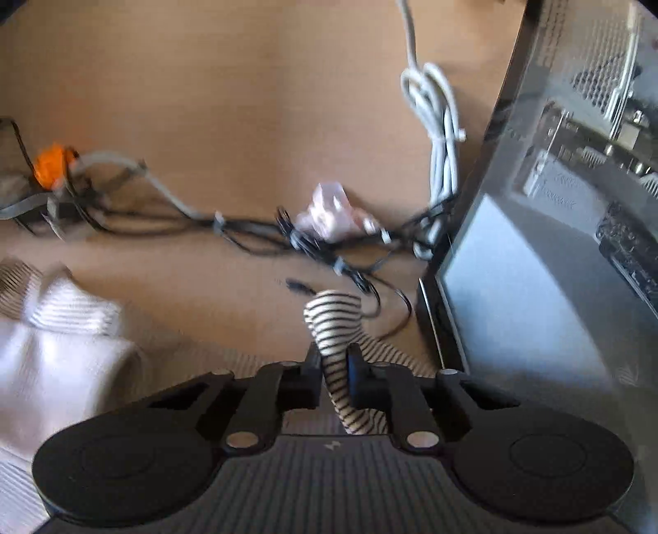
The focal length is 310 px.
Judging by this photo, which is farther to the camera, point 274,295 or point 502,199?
point 274,295

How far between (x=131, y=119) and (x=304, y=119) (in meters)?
0.188

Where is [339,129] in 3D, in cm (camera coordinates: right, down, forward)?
(0.4, -13.3, 25.4)

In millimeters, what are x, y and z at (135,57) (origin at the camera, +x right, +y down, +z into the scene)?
(-200, -220, 196)

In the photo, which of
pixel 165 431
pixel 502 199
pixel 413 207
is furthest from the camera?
pixel 413 207

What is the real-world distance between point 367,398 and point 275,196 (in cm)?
24.8

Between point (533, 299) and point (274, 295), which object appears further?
point (274, 295)

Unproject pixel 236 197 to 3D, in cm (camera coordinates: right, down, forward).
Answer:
(-10.0, -8.1, 29.3)

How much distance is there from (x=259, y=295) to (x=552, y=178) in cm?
25.7

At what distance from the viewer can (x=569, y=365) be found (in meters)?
0.098

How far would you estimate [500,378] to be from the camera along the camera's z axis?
14.4cm

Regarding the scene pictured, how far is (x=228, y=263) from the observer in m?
0.257

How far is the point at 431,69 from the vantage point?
0.626ft

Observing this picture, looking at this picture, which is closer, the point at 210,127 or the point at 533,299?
the point at 533,299

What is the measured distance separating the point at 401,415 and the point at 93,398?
14.6cm

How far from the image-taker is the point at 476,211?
0.202 m

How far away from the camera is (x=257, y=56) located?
21.1 centimetres

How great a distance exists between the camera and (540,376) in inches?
4.50

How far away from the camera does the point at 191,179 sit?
280 millimetres

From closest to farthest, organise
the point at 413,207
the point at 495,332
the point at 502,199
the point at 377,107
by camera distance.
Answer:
the point at 495,332 < the point at 502,199 < the point at 377,107 < the point at 413,207

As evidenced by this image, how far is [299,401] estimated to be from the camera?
8.5 cm

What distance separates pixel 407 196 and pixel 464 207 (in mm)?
85

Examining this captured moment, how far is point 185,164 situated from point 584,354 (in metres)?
0.346
